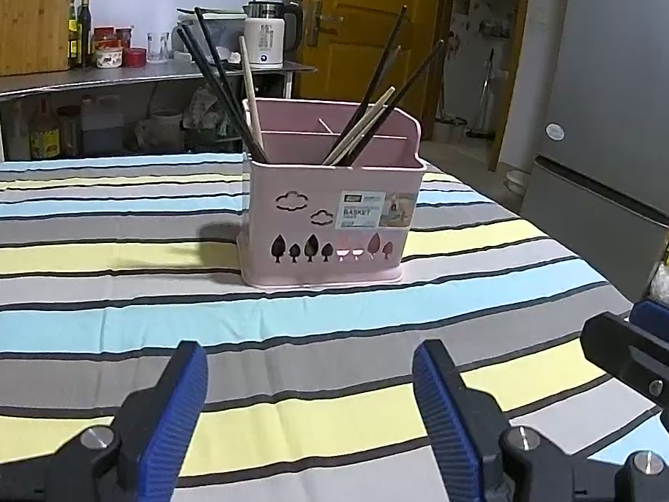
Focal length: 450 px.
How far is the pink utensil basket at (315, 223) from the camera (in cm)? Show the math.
Physical span ≈ 13.9 cm
Edges: (249, 187), (414, 209)
Span in the image = √((414 - 249)² + (209 - 187)²) = 166 px
Distance from the camera = focal length × physical span / span in the image = 450 × 13.9 / 166 = 37.7 cm
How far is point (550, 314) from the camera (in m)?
0.364
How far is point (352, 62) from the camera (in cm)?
182.8
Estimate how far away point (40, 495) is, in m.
0.061
